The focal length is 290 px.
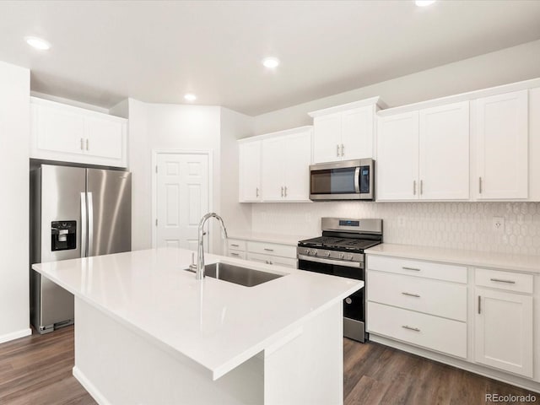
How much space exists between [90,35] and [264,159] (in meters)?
2.30

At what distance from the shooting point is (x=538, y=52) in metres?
2.46

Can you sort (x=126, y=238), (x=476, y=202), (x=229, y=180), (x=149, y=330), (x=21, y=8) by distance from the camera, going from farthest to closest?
(x=229, y=180), (x=126, y=238), (x=476, y=202), (x=21, y=8), (x=149, y=330)

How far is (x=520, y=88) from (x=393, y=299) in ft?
6.47

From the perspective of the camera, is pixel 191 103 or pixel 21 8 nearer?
pixel 21 8

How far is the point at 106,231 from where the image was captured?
3.45 meters

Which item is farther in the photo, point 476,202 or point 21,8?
point 476,202

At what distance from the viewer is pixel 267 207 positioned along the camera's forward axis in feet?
14.6

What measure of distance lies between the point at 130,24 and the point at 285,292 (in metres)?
2.27

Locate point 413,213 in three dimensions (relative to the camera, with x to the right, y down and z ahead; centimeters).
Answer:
(150, 12, 305)

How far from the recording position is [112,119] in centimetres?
369

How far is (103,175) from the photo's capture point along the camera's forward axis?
11.2ft

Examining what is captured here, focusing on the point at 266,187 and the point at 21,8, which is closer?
the point at 21,8

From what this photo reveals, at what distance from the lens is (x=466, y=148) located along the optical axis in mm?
2482

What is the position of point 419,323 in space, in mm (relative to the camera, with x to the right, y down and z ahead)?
(1277, 1032, 2488)

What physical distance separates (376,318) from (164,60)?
3.17 meters

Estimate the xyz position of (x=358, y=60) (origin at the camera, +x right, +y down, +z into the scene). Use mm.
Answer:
(837, -1349, 2770)

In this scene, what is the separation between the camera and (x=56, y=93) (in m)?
3.61

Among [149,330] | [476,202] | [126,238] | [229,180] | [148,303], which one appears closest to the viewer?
[149,330]

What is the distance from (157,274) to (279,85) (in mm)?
2551

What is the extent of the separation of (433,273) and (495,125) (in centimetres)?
130

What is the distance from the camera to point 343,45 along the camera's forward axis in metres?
2.51

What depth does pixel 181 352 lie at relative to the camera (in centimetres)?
90
